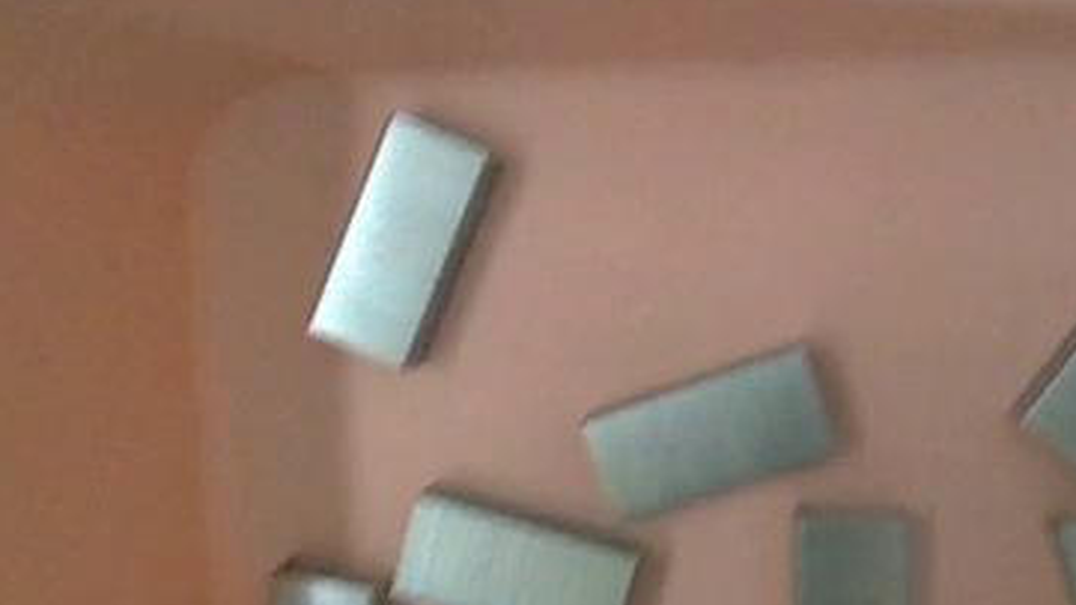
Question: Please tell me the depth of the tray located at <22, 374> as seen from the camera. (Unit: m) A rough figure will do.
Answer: I'd estimate 0.11 m.

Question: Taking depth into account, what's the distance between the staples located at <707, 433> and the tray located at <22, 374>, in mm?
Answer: 69 mm or so.

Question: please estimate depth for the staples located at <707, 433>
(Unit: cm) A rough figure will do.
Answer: 13 cm from the camera.

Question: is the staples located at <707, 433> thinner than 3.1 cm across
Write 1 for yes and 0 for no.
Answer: 1

